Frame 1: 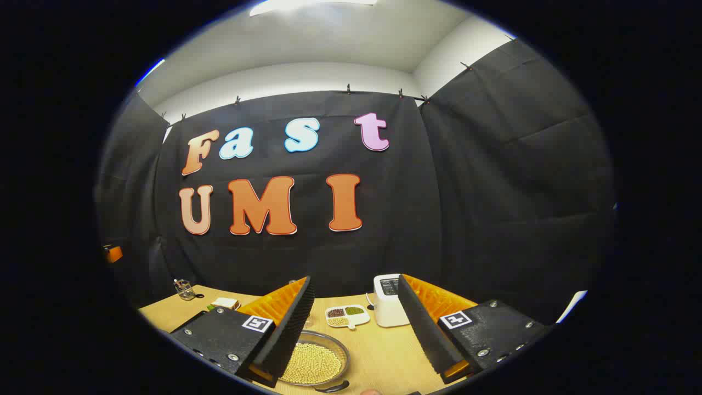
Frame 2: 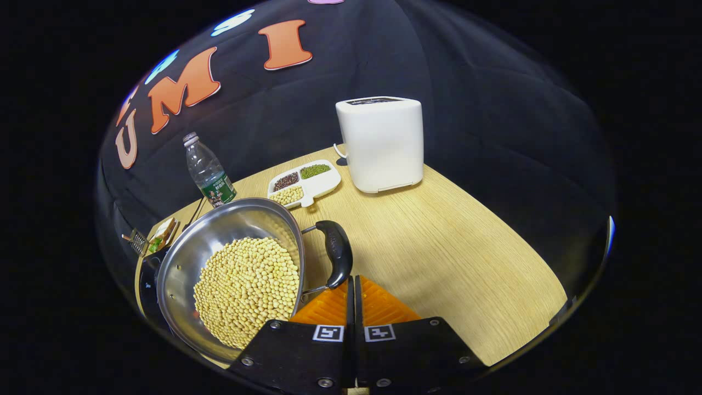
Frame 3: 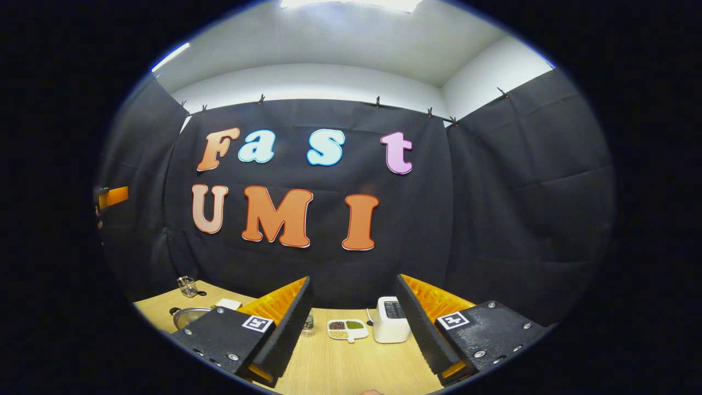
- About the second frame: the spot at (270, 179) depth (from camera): 42.7 cm.
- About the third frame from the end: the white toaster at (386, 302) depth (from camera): 41.2 cm.
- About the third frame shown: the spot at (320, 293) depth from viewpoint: 77.1 cm.
